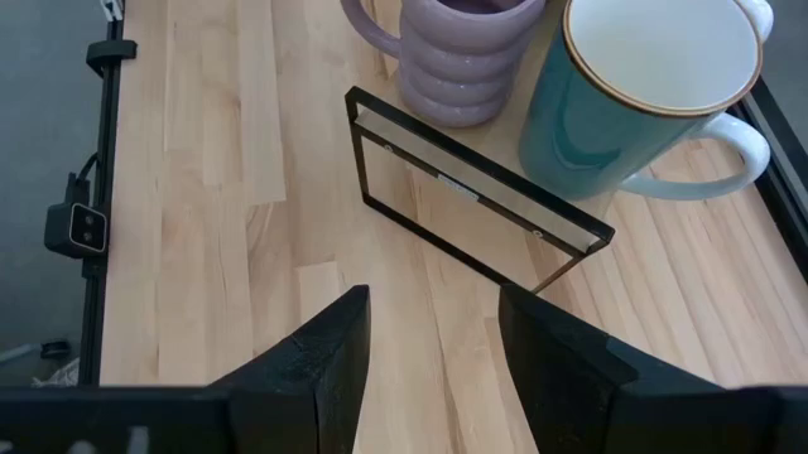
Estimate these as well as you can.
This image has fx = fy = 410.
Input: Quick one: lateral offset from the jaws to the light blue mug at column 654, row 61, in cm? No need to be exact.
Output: To line the gripper up with the light blue mug at column 654, row 61, it needs to move 11 cm to the right.
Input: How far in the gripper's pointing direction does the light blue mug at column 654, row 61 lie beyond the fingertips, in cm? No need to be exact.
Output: Moving straight along its axis, the tool tip reaches the level of the light blue mug at column 654, row 61 after 11 cm.
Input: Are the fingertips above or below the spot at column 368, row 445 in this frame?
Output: The fingertips appear above the spot at column 368, row 445 in the frame.
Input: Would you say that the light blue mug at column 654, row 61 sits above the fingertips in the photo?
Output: Yes.
